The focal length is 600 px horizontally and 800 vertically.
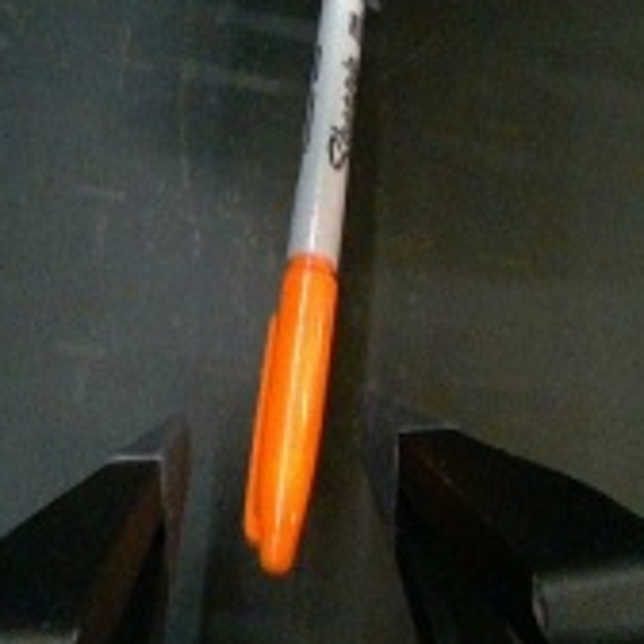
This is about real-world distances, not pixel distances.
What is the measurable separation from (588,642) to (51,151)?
0.136 m

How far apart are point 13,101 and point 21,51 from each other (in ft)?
0.034

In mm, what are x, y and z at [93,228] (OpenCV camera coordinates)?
(-56, -17, 142)

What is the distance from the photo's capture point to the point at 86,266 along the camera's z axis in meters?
0.141

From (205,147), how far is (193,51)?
0.020 metres

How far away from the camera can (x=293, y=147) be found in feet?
0.499

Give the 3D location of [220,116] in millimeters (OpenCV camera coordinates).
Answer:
(-26, -39, 150)

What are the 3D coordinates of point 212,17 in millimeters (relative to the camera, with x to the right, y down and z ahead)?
(-28, -59, 154)

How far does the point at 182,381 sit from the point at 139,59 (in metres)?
0.063

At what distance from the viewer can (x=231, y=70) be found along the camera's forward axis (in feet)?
0.500

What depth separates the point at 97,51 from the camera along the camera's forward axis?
148 mm

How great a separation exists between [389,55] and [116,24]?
0.233 feet

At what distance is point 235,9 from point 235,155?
3.0cm

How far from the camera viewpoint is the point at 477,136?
0.530ft

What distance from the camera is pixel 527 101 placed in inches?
6.49

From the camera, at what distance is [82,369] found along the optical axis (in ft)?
0.450

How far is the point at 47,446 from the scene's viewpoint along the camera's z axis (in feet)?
0.438

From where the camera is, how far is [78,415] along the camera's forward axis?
13.5 cm
